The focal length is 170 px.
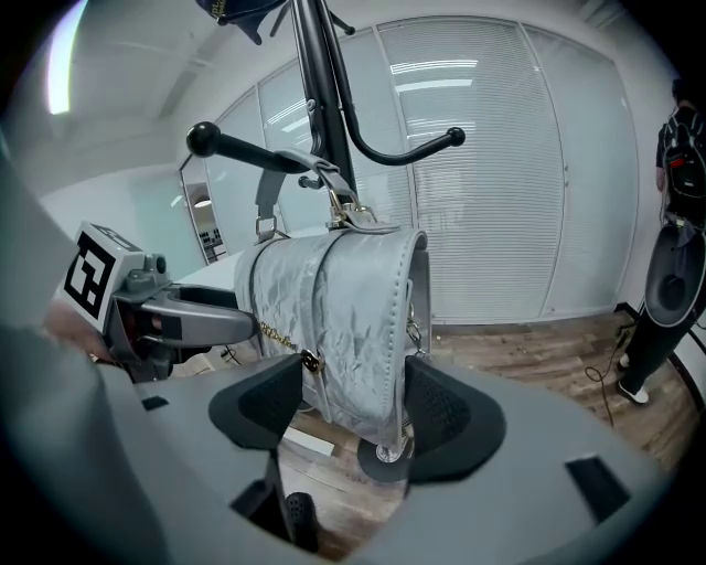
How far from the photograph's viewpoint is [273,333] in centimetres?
10.6

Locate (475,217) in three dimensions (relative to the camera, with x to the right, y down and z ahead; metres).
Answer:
(0.773, -0.380, 0.894)

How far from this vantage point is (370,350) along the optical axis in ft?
0.23

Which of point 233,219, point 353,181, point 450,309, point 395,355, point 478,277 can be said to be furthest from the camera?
point 233,219

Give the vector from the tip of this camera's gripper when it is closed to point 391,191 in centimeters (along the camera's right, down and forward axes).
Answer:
(24.3, -61.3, 89.6)

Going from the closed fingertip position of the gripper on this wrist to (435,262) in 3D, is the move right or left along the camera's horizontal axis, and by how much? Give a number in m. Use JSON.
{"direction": "right", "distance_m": 0.570}

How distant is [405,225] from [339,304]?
1114 mm

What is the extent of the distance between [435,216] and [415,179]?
270 mm

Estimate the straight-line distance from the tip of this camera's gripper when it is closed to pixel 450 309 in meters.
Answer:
1.34

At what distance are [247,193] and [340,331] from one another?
180.5cm

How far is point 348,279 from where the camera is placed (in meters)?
0.08

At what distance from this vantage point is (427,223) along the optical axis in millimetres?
1014

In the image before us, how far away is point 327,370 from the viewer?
82mm

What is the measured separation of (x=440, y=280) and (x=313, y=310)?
123.7 centimetres

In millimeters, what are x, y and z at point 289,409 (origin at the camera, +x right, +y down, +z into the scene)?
(-33, 68, 69)

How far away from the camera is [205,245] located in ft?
6.95

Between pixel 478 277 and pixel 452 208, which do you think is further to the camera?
pixel 478 277

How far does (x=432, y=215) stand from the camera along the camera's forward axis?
3.225 ft

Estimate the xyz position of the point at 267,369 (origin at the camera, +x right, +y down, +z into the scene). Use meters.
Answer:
(-0.037, 0.039, 0.062)

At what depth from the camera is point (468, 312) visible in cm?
115.9

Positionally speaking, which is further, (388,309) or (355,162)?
(355,162)

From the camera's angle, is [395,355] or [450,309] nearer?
[395,355]

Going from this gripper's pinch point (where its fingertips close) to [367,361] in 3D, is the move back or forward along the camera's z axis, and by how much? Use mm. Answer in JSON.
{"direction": "back", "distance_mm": 37}

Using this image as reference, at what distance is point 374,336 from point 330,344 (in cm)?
2.6

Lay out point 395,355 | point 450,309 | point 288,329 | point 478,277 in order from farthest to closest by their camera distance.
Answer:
1. point 450,309
2. point 478,277
3. point 288,329
4. point 395,355

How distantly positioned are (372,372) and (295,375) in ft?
0.13

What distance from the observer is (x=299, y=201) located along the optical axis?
3.972 ft
